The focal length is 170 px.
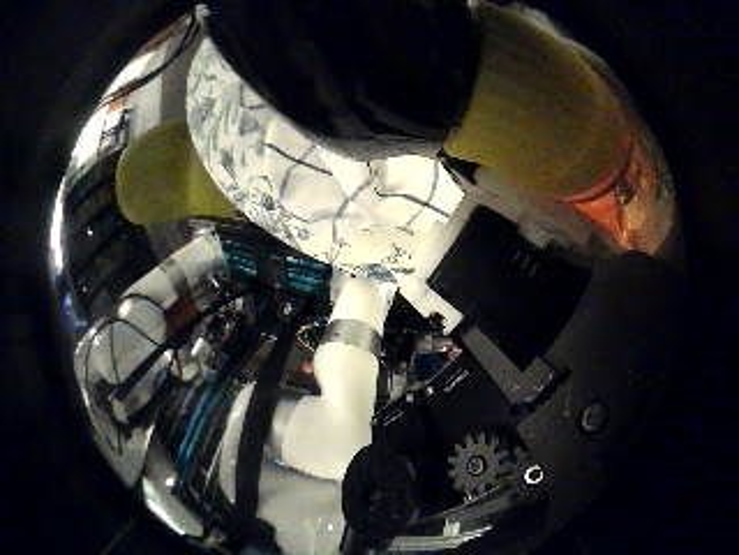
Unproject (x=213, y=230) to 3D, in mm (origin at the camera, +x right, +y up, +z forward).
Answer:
(-397, 112, 350)

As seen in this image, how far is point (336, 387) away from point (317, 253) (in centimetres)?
19.6

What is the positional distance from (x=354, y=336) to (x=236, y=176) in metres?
0.315

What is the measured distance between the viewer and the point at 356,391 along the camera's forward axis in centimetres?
18.3

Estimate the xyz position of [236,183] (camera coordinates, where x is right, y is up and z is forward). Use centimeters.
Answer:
(-21.7, 14.9, 22.6)

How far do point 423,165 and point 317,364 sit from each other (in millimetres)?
252

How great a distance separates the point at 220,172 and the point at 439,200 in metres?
0.344

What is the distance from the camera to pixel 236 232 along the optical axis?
1.143 feet

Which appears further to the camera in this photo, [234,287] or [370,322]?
[234,287]

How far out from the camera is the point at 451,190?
136 millimetres

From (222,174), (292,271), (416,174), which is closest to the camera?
(416,174)

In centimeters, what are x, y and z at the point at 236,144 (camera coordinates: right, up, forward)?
(-20.3, 20.1, 18.8)

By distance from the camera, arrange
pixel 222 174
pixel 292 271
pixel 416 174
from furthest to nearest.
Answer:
1. pixel 292 271
2. pixel 222 174
3. pixel 416 174

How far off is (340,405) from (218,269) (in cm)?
48.9

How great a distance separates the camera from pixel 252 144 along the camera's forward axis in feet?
0.619

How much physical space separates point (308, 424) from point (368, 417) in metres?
0.074

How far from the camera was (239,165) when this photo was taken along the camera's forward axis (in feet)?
0.682

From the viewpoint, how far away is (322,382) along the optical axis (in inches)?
7.56

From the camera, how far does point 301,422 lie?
5.46 inches

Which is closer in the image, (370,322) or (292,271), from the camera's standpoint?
(370,322)

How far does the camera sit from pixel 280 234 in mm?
268

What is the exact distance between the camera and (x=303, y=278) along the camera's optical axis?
0.396 metres
